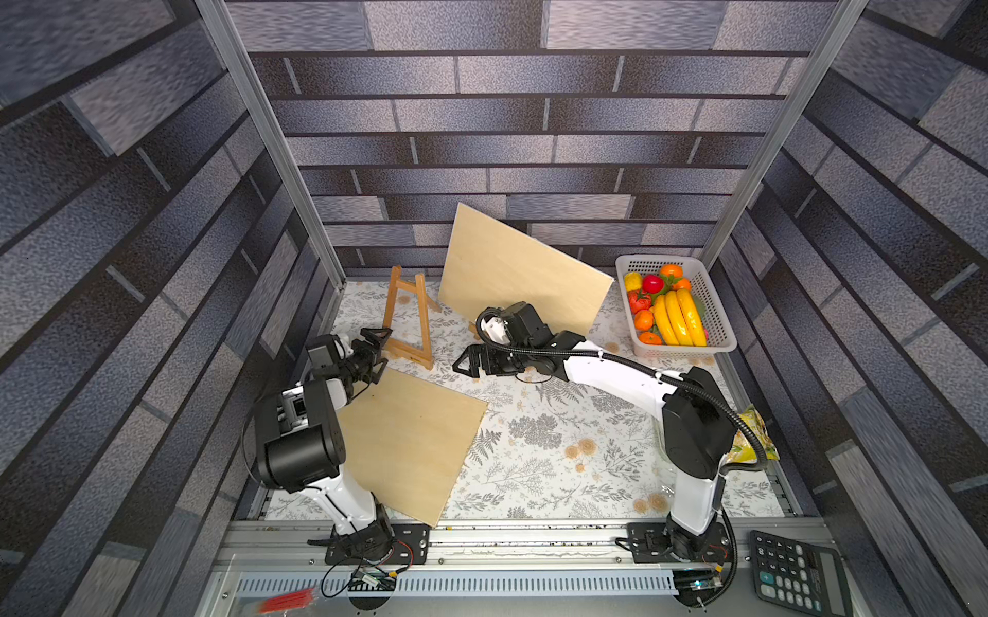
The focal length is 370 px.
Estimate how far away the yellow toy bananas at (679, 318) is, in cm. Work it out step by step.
True size ≈ 15.5 cm
Edges: (673, 290), (685, 345)
Size in the image = √((685 − 673)² + (345 − 290)²) = 56 px
Distance from the camera = focal length × true size ÷ size in the image = 370 × 15.5 ÷ 56 = 102.4 cm
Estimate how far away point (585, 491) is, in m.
0.825
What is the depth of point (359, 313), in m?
1.144
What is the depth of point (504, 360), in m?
0.747
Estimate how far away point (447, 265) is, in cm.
105.3
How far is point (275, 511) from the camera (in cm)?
80.0
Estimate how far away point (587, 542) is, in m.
0.772
